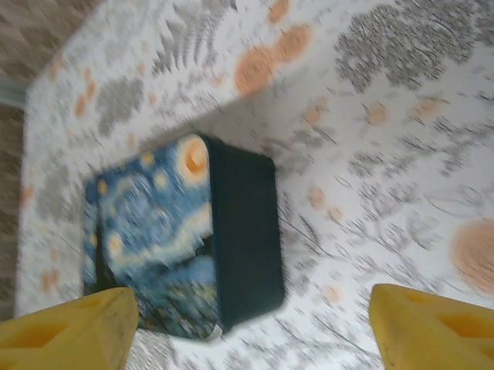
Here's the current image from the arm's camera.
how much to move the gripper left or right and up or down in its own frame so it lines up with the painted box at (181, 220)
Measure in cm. 4.4 cm left; 3.1 cm down.
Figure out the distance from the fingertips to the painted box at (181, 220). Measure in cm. 11.2 cm.
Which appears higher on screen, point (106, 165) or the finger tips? Point (106, 165).
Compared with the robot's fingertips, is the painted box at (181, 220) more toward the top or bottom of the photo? Top.
